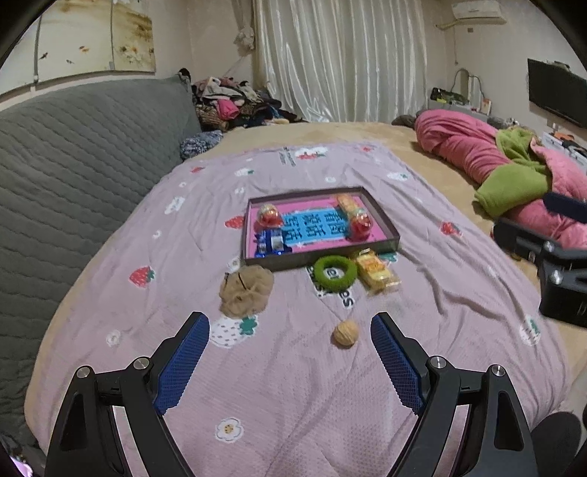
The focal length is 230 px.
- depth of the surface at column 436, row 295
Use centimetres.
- About 31.9 cm
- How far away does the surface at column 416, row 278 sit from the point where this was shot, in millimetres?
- About 357 mm
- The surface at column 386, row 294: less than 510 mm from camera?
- Yep
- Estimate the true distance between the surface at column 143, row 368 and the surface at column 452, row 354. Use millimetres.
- About 344 mm
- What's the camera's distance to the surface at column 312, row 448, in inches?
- About 6.7 in
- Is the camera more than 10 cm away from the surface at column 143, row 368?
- Nope
